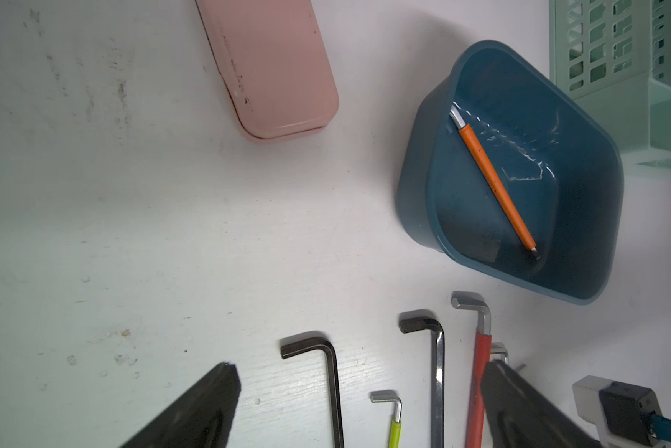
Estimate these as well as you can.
Relative to the gripper's current aim, how far over and up or down is the pink case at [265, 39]?
6.2 centimetres left; 11.4 centimetres up
Side of the hex key at [308, 344] with respect to the end effector: left or right?
left
What movement along the gripper's own three axes takes its tips to the green organiser at [643, 56]?
28.0 centimetres right; 11.4 centimetres up; 23.8 centimetres forward
